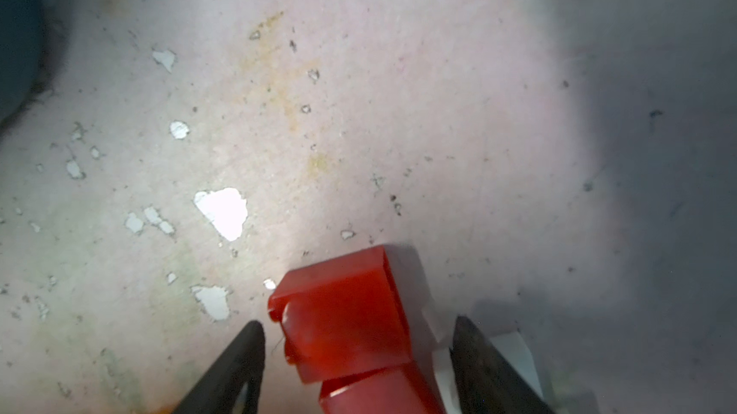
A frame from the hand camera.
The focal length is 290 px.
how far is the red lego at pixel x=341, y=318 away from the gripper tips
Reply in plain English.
approx 0.8 centimeters

